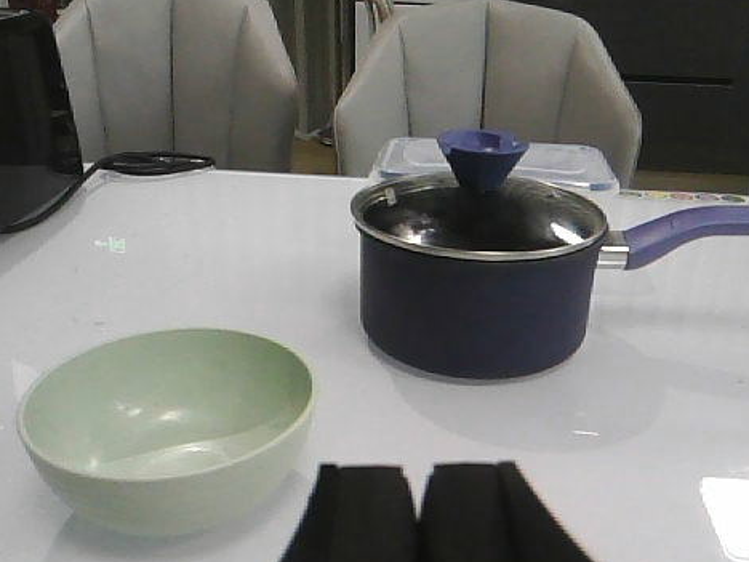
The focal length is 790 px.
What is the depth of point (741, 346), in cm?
57.0
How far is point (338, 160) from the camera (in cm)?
125.0
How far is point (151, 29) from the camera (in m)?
1.49
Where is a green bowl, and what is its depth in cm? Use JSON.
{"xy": [167, 425], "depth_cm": 45.9}
